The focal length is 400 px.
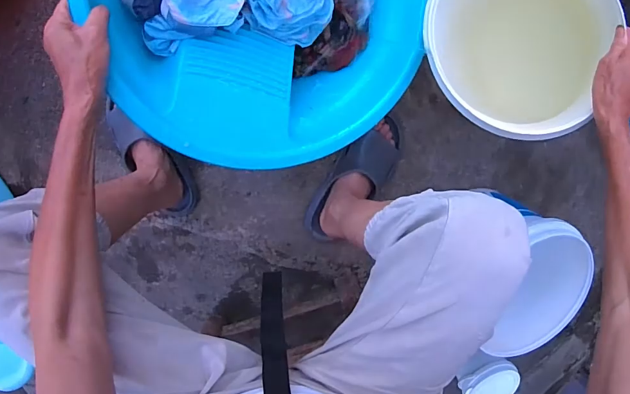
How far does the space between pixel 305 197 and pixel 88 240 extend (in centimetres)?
45.7

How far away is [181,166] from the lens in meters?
0.661

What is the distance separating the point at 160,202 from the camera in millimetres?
607

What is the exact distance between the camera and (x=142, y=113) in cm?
38.2

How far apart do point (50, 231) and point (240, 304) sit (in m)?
0.557

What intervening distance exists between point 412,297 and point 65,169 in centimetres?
33.1

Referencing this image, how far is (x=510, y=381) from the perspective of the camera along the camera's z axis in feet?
2.626

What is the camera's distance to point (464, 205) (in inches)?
12.68

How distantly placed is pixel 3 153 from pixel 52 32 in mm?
487

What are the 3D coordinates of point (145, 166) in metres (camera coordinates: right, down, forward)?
(-0.269, -0.039, 0.584)

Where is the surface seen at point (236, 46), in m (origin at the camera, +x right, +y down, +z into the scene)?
(-0.098, -0.177, 0.446)

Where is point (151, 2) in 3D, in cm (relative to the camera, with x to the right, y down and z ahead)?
(-20.3, -22.2, 40.5)

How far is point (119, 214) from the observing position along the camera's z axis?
1.622 feet

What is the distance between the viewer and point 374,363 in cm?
40.1

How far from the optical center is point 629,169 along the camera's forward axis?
1.004 feet

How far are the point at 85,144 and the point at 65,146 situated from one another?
0.065 feet

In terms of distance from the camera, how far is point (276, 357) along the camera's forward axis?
0.462 m
